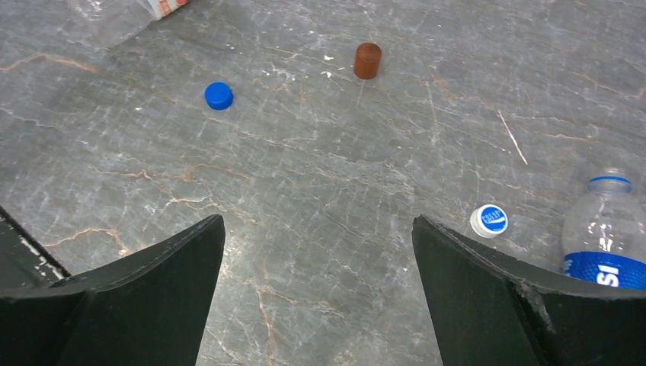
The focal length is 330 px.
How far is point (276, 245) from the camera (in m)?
0.32
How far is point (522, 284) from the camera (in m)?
0.07
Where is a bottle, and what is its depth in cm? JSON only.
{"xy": [604, 226], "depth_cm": 27.8}
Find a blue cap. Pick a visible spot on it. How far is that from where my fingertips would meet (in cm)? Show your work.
Where the fingertips would meet: pixel (317, 221), depth ≈ 15.0 cm
Blue cap: pixel (219, 94), depth ≈ 36.3 cm
Ahead = object depth - fingertip depth = 36.3 - 15.0 = 21.3 cm
Right of the fingertips ≈ -11.1 cm
Down from the fingertips ≈ -11.5 cm
Total distance = √(ahead² + right² + down²) = √(21.3² + (-11.1)² + (-11.5)²) = 26.6 cm
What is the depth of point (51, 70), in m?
0.39
